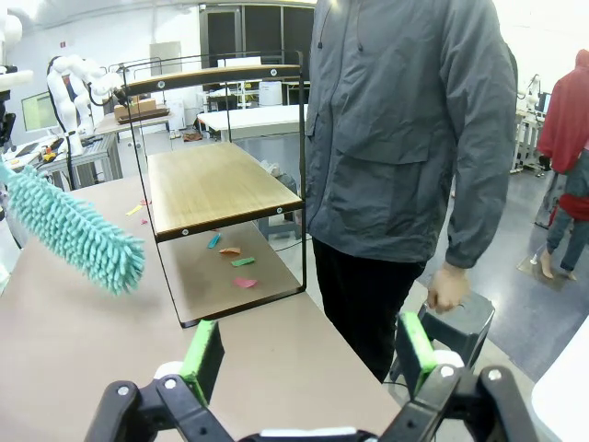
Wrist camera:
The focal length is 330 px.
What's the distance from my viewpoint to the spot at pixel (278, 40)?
The spot at pixel (278, 40) sits about 6.59 metres away.

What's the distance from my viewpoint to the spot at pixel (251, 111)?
The spot at pixel (251, 111) sits about 2.20 metres away.

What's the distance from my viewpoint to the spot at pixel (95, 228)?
The spot at pixel (95, 228) sits about 0.44 metres away.

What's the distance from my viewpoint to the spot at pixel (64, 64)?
The spot at pixel (64, 64) sits about 1.62 metres away.

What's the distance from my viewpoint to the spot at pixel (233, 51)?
The spot at pixel (233, 51) sits about 6.14 metres away.

